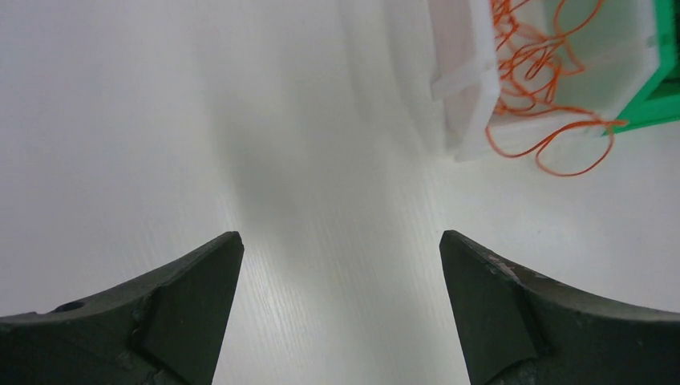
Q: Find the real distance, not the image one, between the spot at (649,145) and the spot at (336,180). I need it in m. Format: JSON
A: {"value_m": 0.286}
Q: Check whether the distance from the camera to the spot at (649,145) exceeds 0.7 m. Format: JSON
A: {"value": false}
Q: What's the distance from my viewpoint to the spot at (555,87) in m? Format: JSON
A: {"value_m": 0.276}
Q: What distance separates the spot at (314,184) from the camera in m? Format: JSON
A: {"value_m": 0.268}
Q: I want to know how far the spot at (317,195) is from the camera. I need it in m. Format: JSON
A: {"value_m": 0.269}
